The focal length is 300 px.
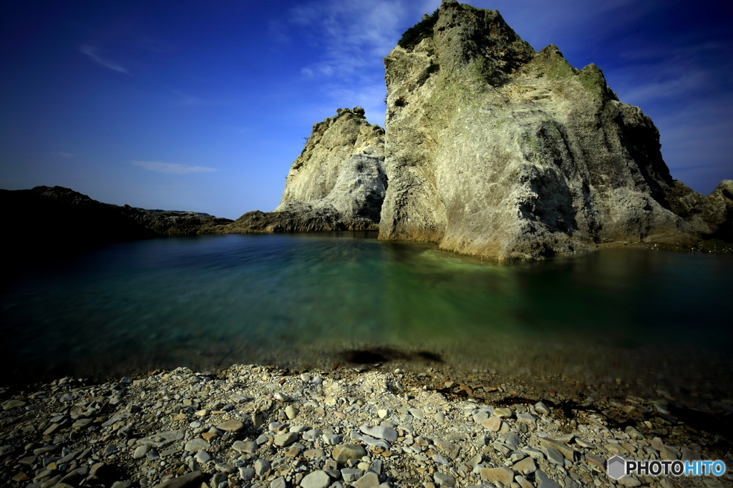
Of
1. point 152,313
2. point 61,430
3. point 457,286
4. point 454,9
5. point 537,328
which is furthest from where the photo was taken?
point 454,9

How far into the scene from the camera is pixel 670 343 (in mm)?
4223

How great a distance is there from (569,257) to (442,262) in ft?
14.1

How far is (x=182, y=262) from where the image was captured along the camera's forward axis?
11812 millimetres

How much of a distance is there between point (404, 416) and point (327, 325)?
2.59 meters

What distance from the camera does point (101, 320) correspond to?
5.57m

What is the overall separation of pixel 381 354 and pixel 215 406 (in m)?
2.10

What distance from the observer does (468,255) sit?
10.9m

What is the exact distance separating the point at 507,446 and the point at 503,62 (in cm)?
1742

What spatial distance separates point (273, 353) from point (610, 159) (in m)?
15.6

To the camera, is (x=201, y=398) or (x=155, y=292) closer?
(x=201, y=398)

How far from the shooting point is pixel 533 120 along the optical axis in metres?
12.5

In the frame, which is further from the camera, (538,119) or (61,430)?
(538,119)

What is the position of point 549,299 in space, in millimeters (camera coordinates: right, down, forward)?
(3725, 1130, 6027)

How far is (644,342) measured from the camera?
424 cm

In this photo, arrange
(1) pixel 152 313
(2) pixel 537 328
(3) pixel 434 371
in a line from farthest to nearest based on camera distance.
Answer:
(1) pixel 152 313
(2) pixel 537 328
(3) pixel 434 371

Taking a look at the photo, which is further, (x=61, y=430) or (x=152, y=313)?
(x=152, y=313)

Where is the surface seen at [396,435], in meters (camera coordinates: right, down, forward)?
(0.25, 1.61, 2.48)

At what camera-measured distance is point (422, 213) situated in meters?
16.2

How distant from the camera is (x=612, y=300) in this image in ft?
19.4

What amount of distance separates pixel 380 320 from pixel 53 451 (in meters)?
4.02

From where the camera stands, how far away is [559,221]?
11672 mm

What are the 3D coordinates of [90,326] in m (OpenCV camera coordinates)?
(-4.92, 1.48, 5.28)
